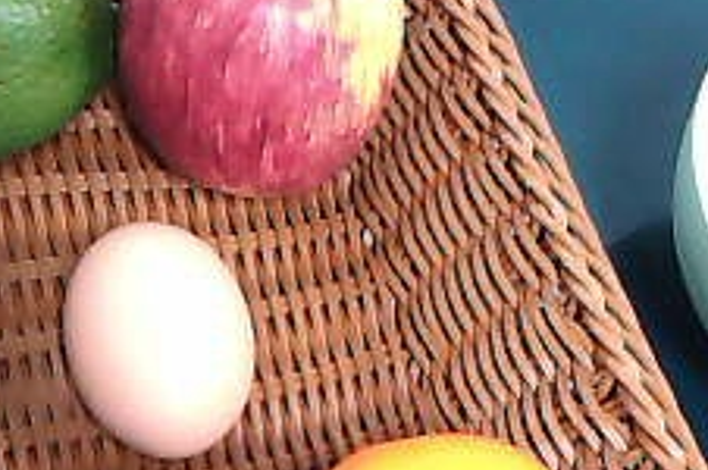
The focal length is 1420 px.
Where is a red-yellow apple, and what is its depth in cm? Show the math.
Position in the image: (258, 51)
Opposite edges: (124, 28), (399, 46)
Size in pixels = √((399 − 124)² + (46 − 28)²) = 276 px
Real size ≈ 6.7 cm
Depth = focal length × real size ÷ size in pixels = 1420 × 6.7 ÷ 276 = 34.5 cm
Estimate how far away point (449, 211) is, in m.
0.370
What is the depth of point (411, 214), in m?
0.380
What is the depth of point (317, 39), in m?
0.335
